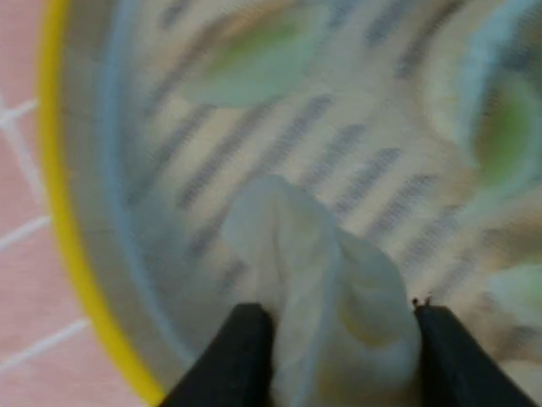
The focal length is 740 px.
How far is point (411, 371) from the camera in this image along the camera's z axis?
97 millimetres

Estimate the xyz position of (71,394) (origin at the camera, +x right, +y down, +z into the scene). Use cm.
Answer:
(-6.9, 6.6, 26.4)

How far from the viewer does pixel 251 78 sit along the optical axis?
22.4 centimetres

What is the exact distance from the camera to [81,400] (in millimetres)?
264

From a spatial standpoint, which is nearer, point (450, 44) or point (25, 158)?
point (450, 44)

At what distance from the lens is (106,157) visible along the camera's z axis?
219mm

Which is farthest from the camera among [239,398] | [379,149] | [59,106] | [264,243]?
[379,149]

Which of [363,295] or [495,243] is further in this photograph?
[495,243]

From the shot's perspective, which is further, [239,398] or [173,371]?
[173,371]

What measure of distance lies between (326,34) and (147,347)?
0.344 feet

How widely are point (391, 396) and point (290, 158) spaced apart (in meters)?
0.14

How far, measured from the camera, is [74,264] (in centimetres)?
19.8

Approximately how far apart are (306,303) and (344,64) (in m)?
0.14

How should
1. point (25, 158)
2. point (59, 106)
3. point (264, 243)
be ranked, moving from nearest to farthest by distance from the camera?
1. point (264, 243)
2. point (59, 106)
3. point (25, 158)

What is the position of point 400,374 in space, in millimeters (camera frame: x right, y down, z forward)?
(17, 22, 95)

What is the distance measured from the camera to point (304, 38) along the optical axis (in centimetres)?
22.1

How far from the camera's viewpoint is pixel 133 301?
217 millimetres

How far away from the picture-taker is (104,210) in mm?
217

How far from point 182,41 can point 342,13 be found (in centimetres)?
4.9

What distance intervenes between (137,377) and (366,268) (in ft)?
0.35

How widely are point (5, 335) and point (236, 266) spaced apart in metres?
0.09

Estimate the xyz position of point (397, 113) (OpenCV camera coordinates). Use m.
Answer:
(0.039, -0.027, 0.221)

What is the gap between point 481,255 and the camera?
0.714ft
